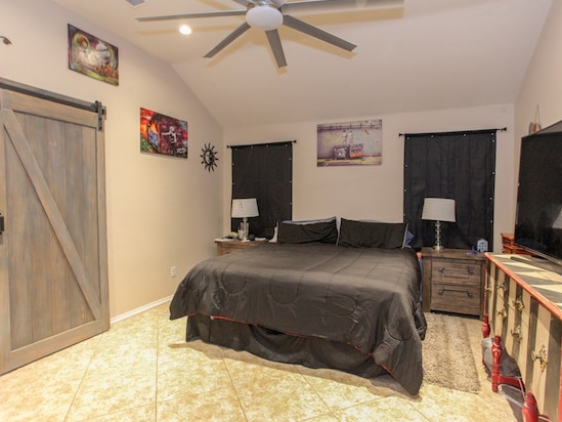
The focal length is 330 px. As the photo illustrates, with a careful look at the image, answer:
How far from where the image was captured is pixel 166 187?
385 cm

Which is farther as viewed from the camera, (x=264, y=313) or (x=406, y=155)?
(x=406, y=155)

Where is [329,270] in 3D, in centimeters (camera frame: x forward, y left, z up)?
(249, -37, -46)

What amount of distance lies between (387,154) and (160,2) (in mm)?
2819

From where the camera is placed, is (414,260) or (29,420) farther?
(414,260)

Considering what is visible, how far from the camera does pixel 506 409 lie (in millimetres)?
1846

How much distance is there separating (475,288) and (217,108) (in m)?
3.77

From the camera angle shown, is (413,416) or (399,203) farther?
(399,203)

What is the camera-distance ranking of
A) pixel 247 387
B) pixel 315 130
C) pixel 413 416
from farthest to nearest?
pixel 315 130, pixel 247 387, pixel 413 416

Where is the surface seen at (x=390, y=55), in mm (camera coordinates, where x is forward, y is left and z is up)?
(3193, -1086, 1532)

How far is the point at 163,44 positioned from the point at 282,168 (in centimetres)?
200

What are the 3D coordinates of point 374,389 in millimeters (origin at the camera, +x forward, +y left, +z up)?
(2076, -598, -1143)

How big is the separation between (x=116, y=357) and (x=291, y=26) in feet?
8.78

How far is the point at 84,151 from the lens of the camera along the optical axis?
288cm

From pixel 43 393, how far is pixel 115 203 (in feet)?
5.43

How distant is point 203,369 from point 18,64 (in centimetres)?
260

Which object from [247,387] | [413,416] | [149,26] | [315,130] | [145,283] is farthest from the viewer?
[315,130]

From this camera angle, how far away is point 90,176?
2.93 metres

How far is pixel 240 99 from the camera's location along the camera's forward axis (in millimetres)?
4261

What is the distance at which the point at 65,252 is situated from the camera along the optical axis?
2.75 metres

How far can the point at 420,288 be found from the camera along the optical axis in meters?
3.13

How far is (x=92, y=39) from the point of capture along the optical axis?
2.98 metres

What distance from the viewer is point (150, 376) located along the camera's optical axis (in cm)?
230
